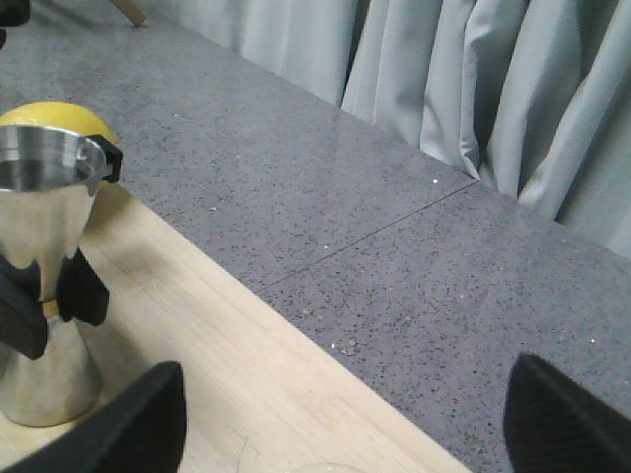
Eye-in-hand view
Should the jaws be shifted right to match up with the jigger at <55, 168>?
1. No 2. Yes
1.
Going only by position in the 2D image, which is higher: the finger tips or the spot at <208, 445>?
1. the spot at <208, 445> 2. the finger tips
2.
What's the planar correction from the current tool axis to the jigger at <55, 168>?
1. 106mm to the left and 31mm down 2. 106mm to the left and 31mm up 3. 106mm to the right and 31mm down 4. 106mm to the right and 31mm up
2.
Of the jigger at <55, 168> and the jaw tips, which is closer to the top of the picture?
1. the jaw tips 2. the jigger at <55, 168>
2.
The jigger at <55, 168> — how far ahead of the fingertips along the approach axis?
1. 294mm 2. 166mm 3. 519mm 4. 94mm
4.
